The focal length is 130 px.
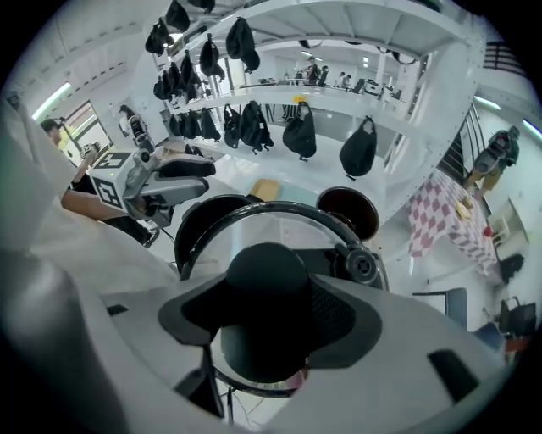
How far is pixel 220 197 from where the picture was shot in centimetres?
32.3

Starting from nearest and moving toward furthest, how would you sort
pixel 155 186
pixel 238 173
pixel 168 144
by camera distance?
pixel 155 186 → pixel 238 173 → pixel 168 144

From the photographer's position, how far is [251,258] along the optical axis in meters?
0.101

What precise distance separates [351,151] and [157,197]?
0.583 meters

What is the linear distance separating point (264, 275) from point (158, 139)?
4.768 metres

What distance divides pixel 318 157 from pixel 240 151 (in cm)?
55.4

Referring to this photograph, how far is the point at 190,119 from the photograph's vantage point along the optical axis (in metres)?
0.811

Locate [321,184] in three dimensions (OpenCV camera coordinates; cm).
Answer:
(27.8, -15.3, 64.1)

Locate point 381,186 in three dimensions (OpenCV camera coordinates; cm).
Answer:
(69.3, -16.8, 62.9)

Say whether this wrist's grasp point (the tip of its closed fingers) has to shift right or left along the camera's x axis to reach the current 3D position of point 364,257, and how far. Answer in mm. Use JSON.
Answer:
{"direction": "right", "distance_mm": 101}

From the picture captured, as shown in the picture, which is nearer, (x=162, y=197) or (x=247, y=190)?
(x=162, y=197)

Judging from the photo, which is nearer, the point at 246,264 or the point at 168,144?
the point at 246,264

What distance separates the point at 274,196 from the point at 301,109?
1.278ft

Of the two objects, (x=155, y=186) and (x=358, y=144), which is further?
(x=358, y=144)

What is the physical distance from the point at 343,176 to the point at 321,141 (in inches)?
18.12

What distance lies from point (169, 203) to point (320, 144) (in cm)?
106.1

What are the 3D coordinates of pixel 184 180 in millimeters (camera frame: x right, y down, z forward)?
(-115, -45, 152)

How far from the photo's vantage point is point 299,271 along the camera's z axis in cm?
9.6

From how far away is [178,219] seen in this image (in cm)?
141.6

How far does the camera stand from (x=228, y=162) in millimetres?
1571

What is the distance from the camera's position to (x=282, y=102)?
0.460 metres

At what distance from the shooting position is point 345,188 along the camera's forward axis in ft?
1.376

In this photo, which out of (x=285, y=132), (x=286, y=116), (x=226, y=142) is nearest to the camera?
(x=285, y=132)

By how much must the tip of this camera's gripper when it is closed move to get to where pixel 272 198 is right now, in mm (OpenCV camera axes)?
(21, -118, 459)

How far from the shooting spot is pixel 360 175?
454 millimetres

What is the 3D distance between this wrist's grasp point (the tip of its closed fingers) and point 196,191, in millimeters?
133
